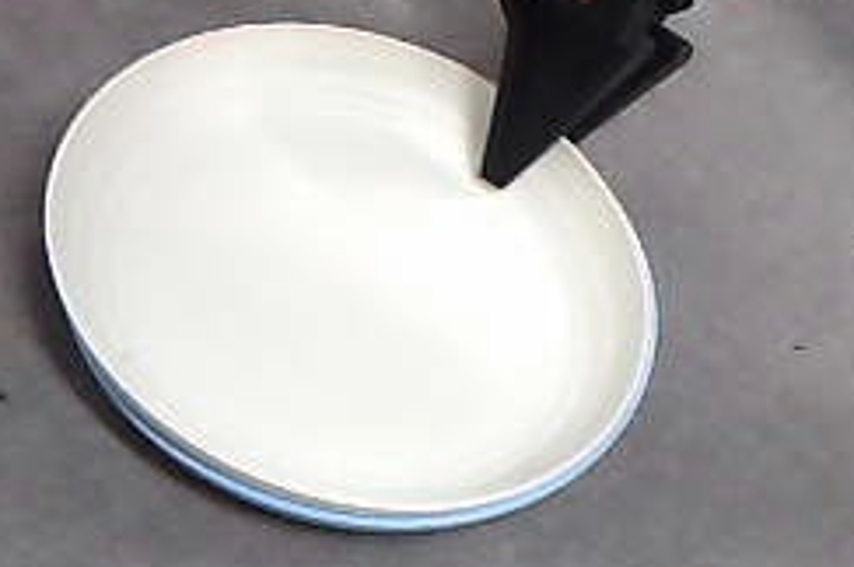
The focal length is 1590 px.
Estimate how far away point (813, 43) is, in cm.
72.7
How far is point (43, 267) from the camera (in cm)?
52.6
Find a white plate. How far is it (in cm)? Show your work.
Location: (369, 341)
Endpoints: (56, 154), (635, 402)
Size in the image = sqrt((635 - 56)^2 + (402 - 154)^2) = 630 px
Real size: about 20.6 cm
Depth = focal length * real size / size in the image = 1590 * 20.6 / 630 = 52.0 cm
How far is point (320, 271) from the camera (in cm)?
55.3
